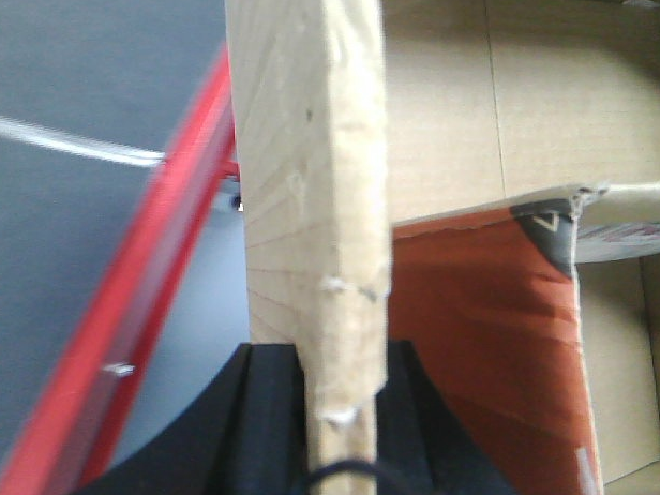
measured depth of the spot at pixel 604,28 (m): 0.35
distance camera to the spot at pixel 78,318 (m): 0.52
the spot at pixel 205,481 depth (from camera) (m): 0.07
